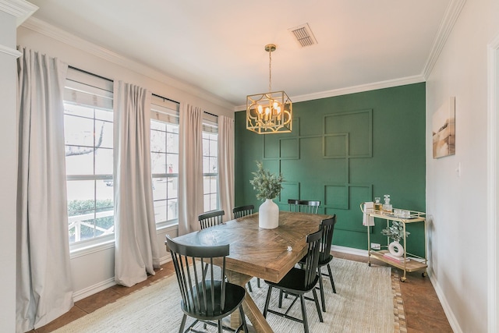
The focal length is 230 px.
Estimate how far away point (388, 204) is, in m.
3.38
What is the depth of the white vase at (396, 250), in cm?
319.3
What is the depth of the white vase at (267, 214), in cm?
247.7
